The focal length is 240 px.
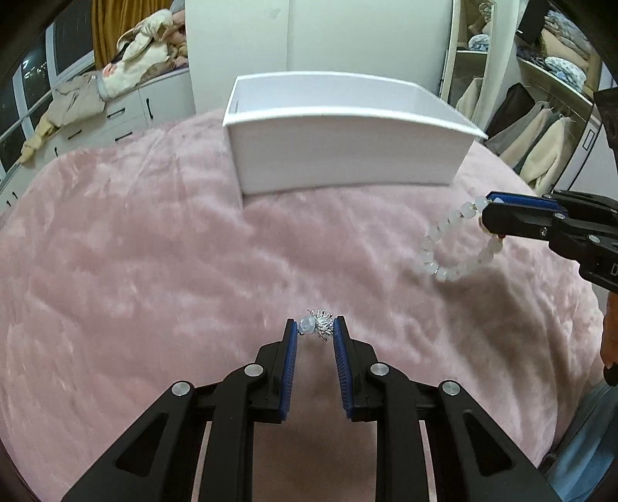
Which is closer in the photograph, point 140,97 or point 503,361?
point 503,361

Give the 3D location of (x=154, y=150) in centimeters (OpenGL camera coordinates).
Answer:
(-26.0, 19.3, -29.5)

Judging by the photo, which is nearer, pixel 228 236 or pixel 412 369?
pixel 412 369

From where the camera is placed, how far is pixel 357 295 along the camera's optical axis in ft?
0.621

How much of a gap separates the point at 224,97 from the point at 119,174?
72.5 cm

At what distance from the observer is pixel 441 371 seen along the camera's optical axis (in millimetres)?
153

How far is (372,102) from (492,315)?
34.0cm

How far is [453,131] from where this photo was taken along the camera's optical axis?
0.194 meters

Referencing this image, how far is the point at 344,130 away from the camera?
0.190 metres

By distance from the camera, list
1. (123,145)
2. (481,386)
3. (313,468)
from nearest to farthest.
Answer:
1. (313,468)
2. (481,386)
3. (123,145)

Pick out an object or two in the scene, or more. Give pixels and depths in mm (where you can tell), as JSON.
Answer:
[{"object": "bracelet", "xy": [450, 247]}, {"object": "white open box", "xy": [348, 155], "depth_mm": 218}, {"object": "pale bead", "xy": [307, 324], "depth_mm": 118}, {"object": "pink fluffy blanket", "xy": [155, 251], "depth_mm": 194}]

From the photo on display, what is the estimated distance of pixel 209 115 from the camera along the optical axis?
36.3cm

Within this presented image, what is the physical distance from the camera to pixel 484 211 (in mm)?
108

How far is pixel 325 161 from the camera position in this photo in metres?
0.221

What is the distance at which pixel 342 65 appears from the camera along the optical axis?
789 mm

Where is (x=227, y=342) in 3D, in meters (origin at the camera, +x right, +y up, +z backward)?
(-0.061, -0.056, -0.161)

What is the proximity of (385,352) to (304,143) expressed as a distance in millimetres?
191

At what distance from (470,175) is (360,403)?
15.38 inches
